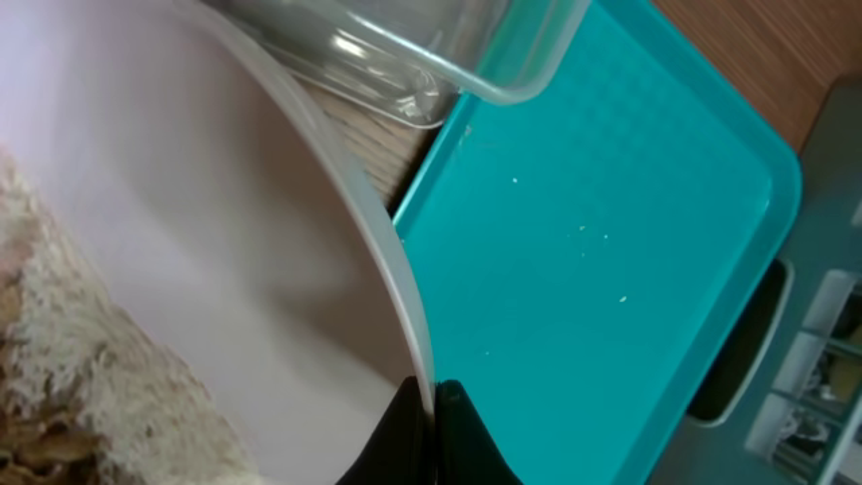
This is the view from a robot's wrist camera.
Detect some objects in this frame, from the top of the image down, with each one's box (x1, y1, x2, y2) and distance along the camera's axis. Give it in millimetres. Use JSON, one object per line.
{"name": "blue tray", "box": [396, 0, 801, 485], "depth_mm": 309}
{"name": "gray plastic basket", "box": [652, 79, 862, 485], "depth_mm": 323}

